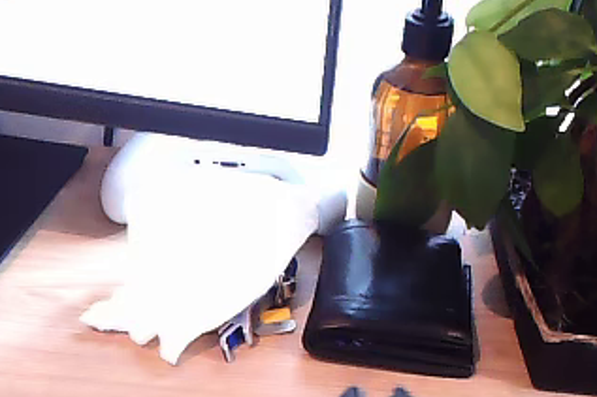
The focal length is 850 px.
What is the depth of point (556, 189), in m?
0.438
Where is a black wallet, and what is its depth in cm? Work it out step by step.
Position in the image: (394, 285)
Edge pixels: (316, 286), (471, 309)
Apparent size = √((471 − 316)² + (309 − 286)²) = 157 px
True size ≈ 8.9 cm
Distance from the camera = focal length × true size ÷ apparent size = 850 × 8.9 ÷ 157 = 48.2 cm
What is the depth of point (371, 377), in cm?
46.5
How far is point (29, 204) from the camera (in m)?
0.559
